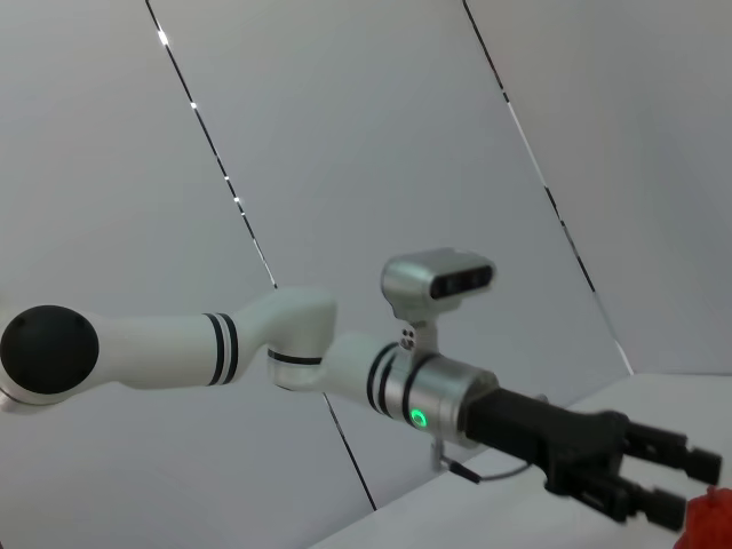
Input: Distance of the spot at (23, 93) from the lens, in inches? Number only.
Output: 33.3
Input: How far does the camera sit from the spot at (220, 263), in inches? Number only.
Output: 34.7
Input: distance camera the spot at (39, 532)
(in inches) Number only.
Output: 32.2
